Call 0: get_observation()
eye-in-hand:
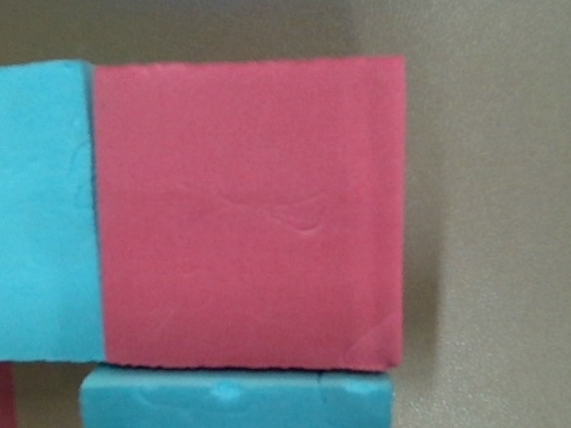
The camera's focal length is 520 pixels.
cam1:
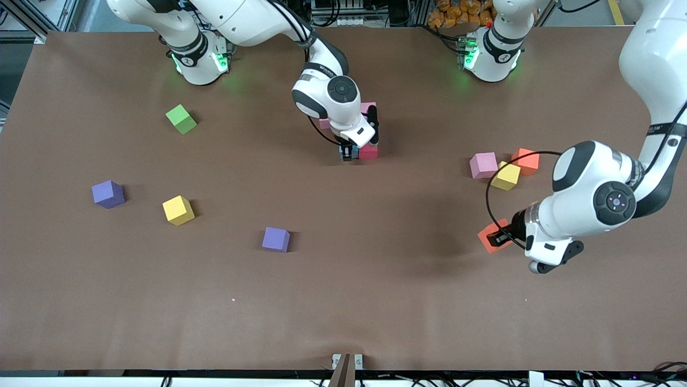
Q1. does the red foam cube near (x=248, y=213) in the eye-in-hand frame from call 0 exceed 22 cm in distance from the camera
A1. no

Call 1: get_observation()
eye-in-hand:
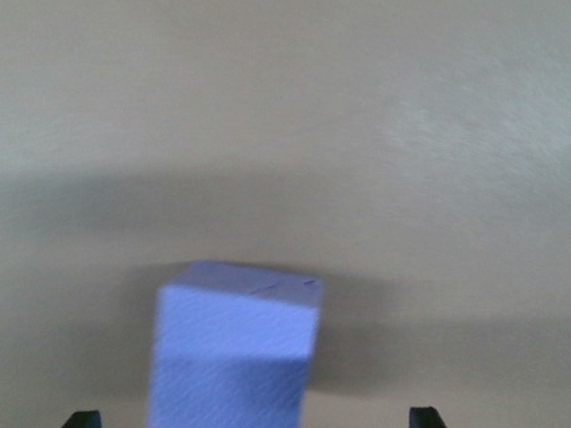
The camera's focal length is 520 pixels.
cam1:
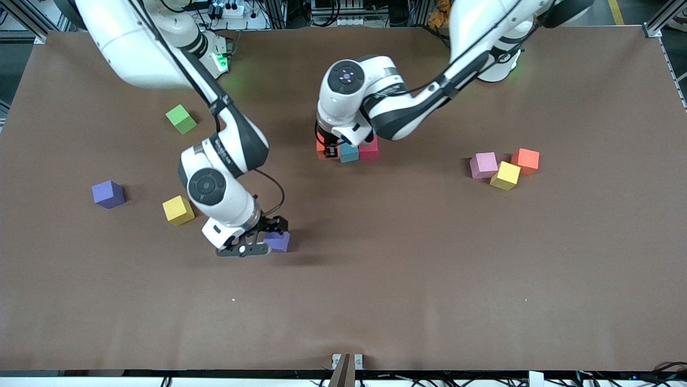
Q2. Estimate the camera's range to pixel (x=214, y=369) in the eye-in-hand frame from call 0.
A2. Somewhere near 10.2 cm.

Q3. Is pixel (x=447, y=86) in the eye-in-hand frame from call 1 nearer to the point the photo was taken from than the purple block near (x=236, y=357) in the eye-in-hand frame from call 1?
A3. no

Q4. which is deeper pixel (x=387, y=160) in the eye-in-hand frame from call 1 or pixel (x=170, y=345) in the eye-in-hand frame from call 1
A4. That's pixel (x=387, y=160) in the eye-in-hand frame from call 1.

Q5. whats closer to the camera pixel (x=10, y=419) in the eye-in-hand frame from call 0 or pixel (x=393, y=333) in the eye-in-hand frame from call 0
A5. Pixel (x=393, y=333) in the eye-in-hand frame from call 0 sits closer.

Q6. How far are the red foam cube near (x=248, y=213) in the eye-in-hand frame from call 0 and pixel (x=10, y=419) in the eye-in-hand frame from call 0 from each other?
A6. Best guess: 12.9 cm.

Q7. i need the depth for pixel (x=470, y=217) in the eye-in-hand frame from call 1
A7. It's 24.1 cm away.

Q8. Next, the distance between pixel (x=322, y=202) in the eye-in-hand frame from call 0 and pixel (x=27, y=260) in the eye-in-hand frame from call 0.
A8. Straight line: 5.9 cm.

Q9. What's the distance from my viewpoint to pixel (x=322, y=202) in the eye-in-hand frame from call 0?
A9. The depth is 9.6 cm.

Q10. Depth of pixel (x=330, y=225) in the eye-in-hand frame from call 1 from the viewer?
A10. About 24.6 cm.

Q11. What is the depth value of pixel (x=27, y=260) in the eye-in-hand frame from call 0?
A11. About 10.3 cm.

